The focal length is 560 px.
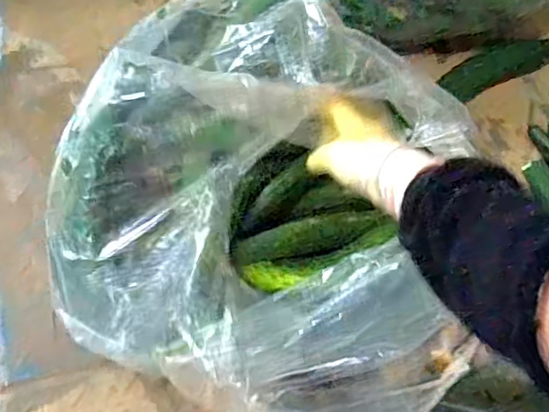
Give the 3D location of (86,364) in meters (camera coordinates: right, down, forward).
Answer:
(-0.194, 0.163, 0.604)

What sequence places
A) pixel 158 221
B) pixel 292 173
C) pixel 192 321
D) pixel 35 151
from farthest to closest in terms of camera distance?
pixel 35 151 > pixel 292 173 > pixel 158 221 > pixel 192 321

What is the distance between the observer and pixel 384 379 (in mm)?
579

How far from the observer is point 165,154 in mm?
538

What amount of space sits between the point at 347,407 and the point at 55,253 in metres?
0.327

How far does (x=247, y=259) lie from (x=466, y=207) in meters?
0.251

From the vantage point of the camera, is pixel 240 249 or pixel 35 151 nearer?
pixel 240 249

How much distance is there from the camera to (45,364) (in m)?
0.606

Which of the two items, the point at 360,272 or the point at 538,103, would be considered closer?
the point at 360,272

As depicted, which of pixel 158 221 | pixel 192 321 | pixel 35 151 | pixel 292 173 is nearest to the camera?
pixel 192 321

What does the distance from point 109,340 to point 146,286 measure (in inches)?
2.29

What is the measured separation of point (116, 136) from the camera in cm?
52.7

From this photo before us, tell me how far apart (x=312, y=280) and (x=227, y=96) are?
19.7 centimetres

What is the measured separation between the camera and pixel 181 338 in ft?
1.608

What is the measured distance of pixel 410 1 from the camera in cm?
68.9

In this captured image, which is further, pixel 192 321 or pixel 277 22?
pixel 277 22

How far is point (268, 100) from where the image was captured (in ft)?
1.834

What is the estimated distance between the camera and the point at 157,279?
0.530m

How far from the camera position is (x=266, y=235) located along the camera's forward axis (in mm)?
583

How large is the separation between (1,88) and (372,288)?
1.872ft

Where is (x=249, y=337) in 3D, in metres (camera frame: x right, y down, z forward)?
(-0.023, 0.125, 0.548)

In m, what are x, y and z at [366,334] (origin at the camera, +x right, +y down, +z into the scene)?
(0.089, 0.123, 0.545)

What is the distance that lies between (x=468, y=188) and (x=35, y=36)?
0.698m
